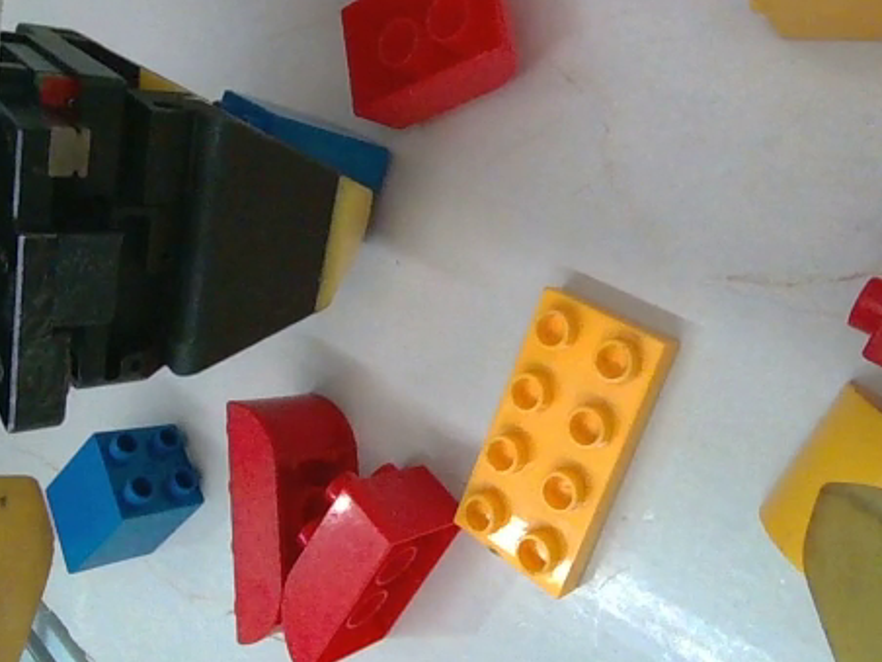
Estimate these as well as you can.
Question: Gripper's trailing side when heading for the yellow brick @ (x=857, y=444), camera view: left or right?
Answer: left

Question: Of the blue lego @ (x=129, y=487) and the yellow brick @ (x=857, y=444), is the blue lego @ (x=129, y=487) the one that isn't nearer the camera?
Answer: yes

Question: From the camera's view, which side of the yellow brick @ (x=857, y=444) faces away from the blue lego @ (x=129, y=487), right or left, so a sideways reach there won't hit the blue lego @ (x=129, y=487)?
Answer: right

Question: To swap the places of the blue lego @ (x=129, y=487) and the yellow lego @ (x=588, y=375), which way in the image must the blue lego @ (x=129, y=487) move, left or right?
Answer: right

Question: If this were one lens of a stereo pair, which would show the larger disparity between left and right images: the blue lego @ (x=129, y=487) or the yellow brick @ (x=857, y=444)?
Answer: the yellow brick

